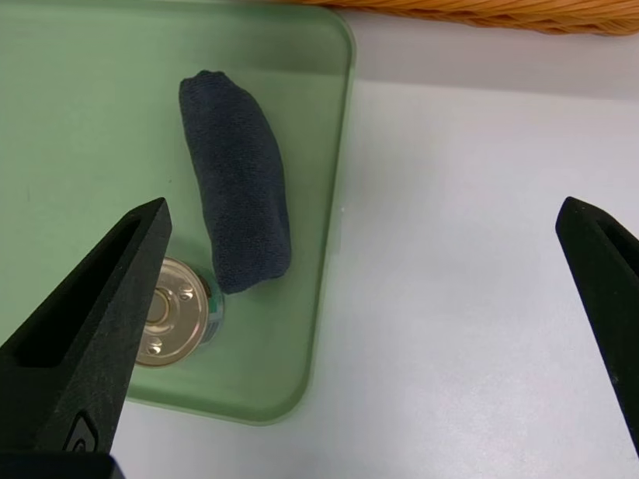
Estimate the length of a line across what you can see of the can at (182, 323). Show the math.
Actual span ~ 5.5 cm
Edges: (172, 362), (197, 271)
Span in pixels = sqrt((197 - 172)**2 + (362 - 271)**2) = 94 px
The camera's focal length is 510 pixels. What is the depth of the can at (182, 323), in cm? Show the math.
Distance = focal length * actual span / span in pixels = 510 * 5.5 / 94 = 29.8 cm
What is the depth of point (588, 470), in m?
0.288
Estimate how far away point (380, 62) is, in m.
0.331
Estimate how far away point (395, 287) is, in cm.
31.5
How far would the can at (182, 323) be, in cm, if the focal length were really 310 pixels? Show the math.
Distance = focal length * actual span / span in pixels = 310 * 5.5 / 94 = 18.1 cm
